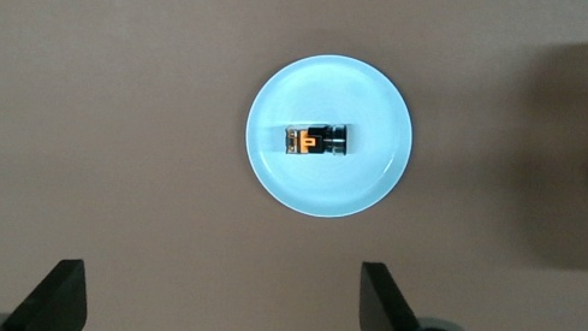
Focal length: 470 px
how far is the blue plate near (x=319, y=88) off the gripper centerline, left or right? No need to be exact. Tell me briefly.
About 9 cm right, I think.
How far ahead of the fingertips, along the approach axis, is the blue plate? No need to be exact. Tell me briefly.
Looks like 38 cm.
Operator here: in the gripper camera, should I jog up or down to aim at the blue plate? Tell me briefly.
Move up in the image.
